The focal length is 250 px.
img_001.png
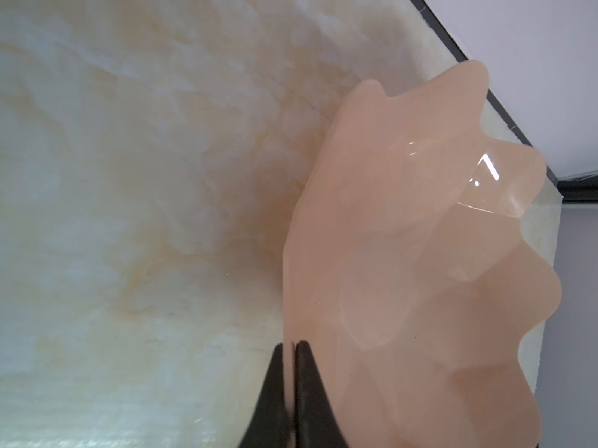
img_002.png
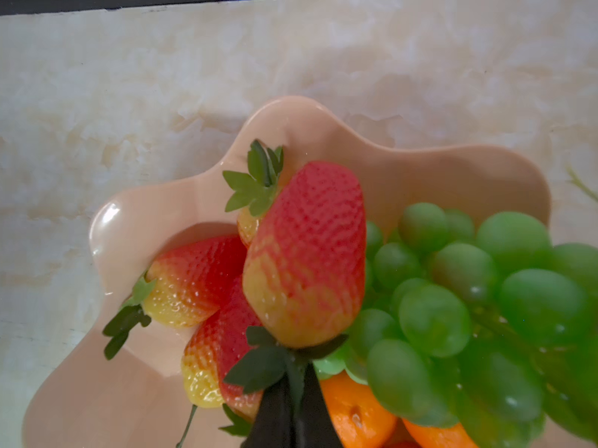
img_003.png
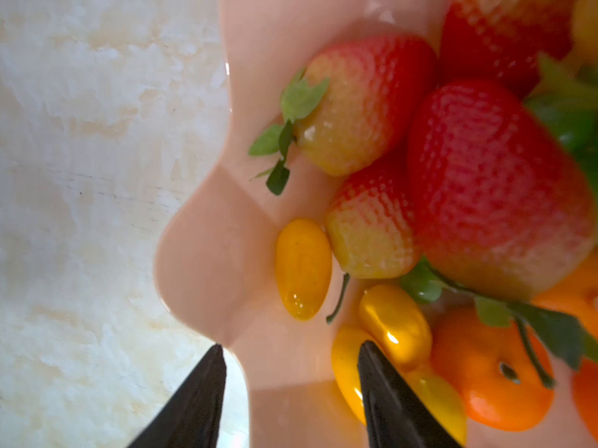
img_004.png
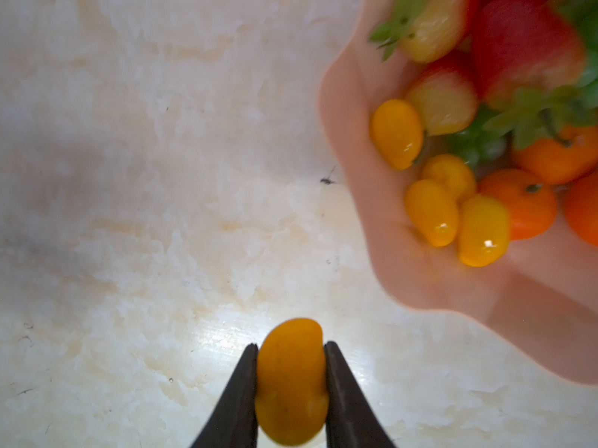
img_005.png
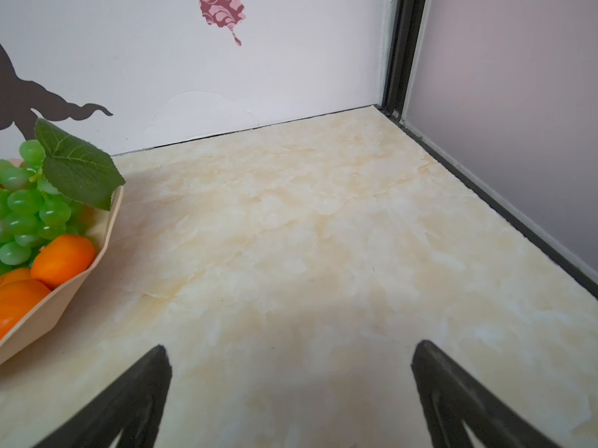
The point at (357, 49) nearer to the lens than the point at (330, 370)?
No.
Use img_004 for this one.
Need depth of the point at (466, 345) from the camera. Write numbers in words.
Twenty centimetres.
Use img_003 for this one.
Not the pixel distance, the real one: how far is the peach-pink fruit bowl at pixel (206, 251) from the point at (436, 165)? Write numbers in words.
Eight centimetres.
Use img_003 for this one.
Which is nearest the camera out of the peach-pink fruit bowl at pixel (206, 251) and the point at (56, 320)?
The peach-pink fruit bowl at pixel (206, 251).
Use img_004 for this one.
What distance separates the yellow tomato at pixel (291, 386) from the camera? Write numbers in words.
Eight centimetres.
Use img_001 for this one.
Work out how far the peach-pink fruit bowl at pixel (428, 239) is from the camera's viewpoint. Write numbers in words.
Twenty-two centimetres.
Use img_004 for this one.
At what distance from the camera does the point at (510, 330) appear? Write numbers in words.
Fourteen centimetres.
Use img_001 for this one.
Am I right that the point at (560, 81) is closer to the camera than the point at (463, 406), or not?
No.
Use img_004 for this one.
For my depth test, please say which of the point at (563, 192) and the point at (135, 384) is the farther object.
The point at (135, 384).
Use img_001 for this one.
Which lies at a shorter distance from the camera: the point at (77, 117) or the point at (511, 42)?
The point at (77, 117).
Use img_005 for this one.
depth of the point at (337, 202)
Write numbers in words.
Twenty-nine centimetres.
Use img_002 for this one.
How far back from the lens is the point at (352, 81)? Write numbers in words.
Eighteen centimetres.
